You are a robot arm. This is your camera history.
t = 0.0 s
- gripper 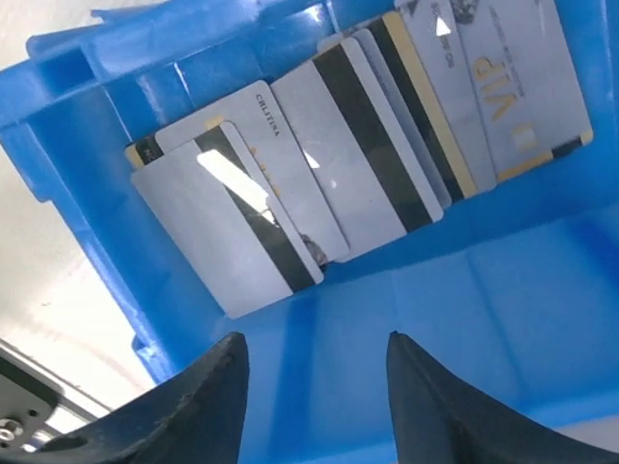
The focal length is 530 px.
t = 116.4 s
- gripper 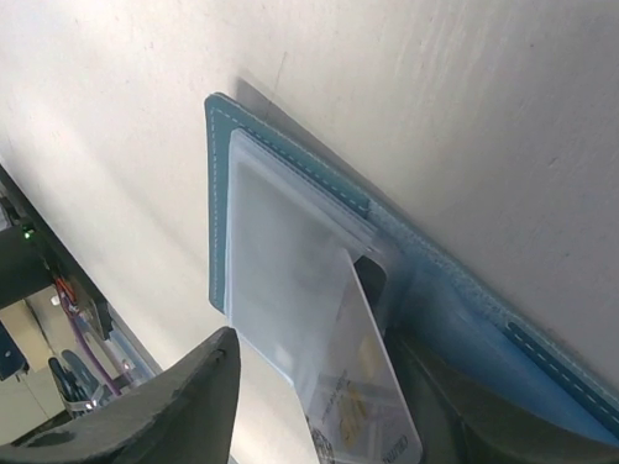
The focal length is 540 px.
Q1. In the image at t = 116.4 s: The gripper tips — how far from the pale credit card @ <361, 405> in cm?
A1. Roughly 2.5 centimeters

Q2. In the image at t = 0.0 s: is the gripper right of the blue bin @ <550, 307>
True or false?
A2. False

